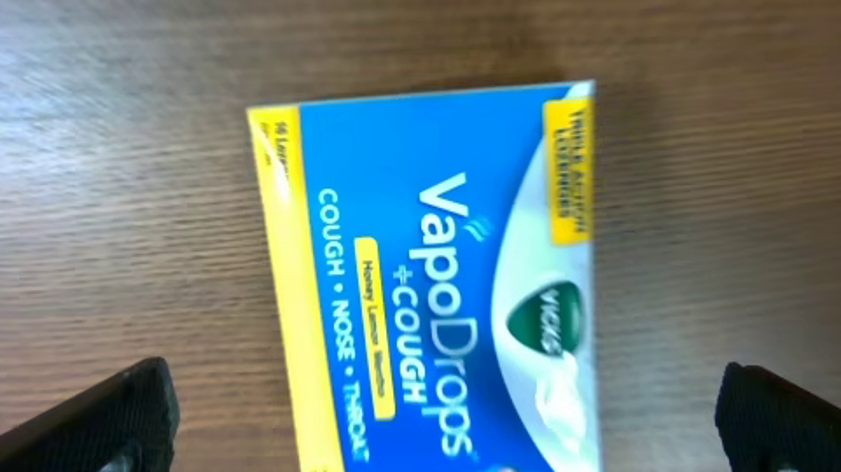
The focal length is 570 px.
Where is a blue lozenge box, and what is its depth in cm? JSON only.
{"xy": [425, 186], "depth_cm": 13.3}
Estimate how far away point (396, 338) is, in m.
0.14
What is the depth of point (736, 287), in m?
0.17
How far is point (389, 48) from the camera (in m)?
0.16
